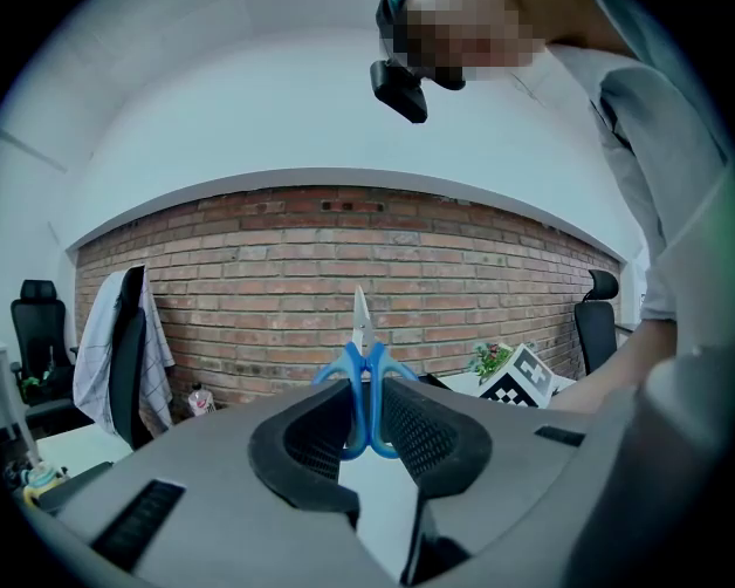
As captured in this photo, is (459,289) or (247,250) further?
(459,289)

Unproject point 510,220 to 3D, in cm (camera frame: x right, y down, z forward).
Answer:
(71.2, -36.5, 69.9)

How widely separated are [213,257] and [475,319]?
107.6cm

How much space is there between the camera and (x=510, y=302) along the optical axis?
26.78 inches

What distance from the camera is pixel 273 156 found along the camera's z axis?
17.37 inches

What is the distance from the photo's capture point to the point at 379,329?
1.990ft

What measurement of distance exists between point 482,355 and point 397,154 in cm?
65.7

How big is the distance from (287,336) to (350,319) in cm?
23.0

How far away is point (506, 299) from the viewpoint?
2.222 feet

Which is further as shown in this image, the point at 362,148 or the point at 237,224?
the point at 237,224

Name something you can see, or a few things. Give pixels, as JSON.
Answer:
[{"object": "scissors", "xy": [361, 347]}]

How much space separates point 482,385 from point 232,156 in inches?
34.28

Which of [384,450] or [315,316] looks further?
[315,316]

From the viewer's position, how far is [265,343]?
0.56 metres

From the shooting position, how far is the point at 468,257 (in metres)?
0.66

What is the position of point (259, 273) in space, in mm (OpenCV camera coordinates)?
(-386, -74, 571)

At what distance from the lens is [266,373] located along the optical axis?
22.02 inches

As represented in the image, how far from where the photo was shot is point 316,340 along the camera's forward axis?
582 mm
